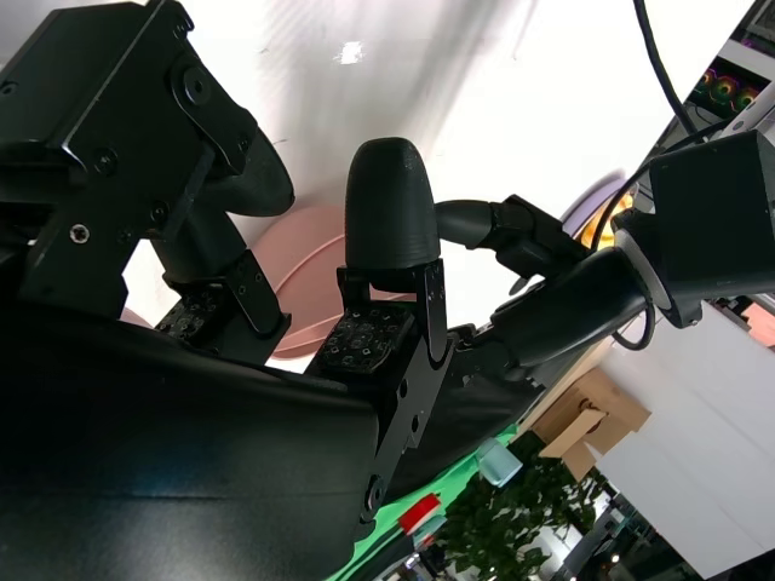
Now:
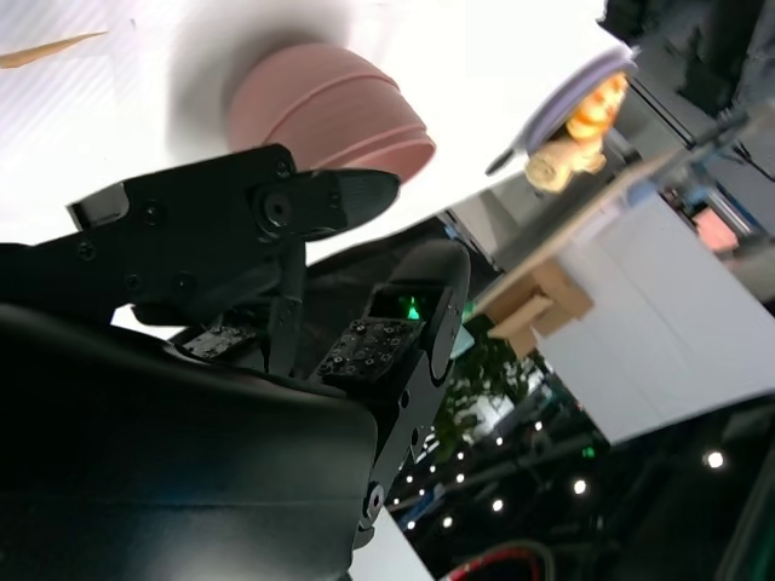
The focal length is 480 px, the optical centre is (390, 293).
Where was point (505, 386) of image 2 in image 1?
[568, 513]
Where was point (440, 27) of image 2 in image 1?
[442, 175]
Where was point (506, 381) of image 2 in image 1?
[569, 507]
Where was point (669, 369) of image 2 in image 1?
[752, 483]
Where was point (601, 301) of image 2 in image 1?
[657, 409]
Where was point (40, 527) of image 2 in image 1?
on the gripper
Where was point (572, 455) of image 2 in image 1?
out of view
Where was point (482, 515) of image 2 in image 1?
out of view
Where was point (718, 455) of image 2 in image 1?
out of view
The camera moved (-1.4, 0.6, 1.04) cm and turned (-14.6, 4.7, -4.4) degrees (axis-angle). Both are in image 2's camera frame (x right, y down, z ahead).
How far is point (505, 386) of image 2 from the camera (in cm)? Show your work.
Same point in image 1: (568, 513)
Lens distortion: small
Without the rotation = (568, 513) rotated by (14.6, -4.7, 4.4) degrees = (501, 384)
Parallax in x = 501 − 505 = -4 px, too small to triangulate
Estimated depth ≈ 422.8 cm
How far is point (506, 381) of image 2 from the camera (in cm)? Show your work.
Same point in image 1: (569, 507)
Lens distortion: small
Without the rotation = (569, 507) rotated by (14.6, -4.7, 4.4) degrees = (503, 380)
Parallax in x = 503 − 506 = -3 px, too small to triangulate
Estimated depth ≈ 418.4 cm
